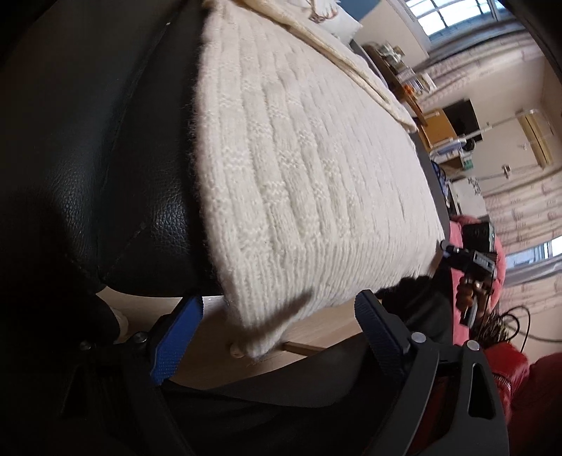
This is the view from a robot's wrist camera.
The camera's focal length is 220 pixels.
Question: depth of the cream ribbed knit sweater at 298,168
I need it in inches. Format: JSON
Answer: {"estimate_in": 4.8}

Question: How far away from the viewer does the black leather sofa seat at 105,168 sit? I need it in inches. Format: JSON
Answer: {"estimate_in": 3.0}

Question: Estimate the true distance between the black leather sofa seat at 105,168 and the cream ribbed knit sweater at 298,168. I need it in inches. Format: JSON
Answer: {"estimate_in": 4.2}

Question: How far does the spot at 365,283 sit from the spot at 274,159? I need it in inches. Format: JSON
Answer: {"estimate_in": 4.9}

